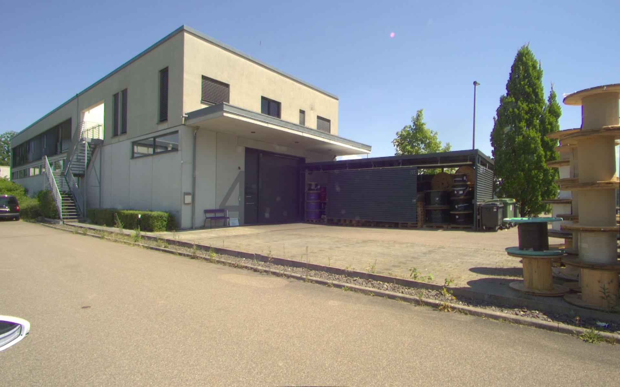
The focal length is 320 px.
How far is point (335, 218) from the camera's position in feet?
62.9

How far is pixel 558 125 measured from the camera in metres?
16.6

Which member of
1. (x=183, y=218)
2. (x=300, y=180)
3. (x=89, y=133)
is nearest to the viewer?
(x=183, y=218)

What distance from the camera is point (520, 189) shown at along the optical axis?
1662 cm

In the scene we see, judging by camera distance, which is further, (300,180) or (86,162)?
(86,162)

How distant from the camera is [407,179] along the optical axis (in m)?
16.2

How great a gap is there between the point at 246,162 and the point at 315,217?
6.01 metres

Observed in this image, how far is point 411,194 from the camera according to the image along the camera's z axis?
632 inches

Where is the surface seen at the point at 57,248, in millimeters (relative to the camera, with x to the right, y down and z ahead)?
(-8259, 1545, 10345)

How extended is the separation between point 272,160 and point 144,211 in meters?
7.66

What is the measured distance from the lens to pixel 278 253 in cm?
859

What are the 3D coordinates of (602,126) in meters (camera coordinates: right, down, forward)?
(3.90, -0.94, 4.23)

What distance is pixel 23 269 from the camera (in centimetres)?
712

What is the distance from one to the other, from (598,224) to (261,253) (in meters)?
6.78

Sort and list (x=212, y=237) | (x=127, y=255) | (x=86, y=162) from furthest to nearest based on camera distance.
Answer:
(x=86, y=162), (x=212, y=237), (x=127, y=255)

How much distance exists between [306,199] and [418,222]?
7885 millimetres

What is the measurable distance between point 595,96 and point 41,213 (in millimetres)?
30806

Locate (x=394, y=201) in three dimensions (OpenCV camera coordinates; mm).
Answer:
(4410, 77, 16615)

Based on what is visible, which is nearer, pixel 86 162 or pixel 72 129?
pixel 86 162

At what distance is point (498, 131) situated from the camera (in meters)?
17.8

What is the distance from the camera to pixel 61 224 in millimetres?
18805

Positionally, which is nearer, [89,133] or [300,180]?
[300,180]

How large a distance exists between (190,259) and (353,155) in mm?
16410
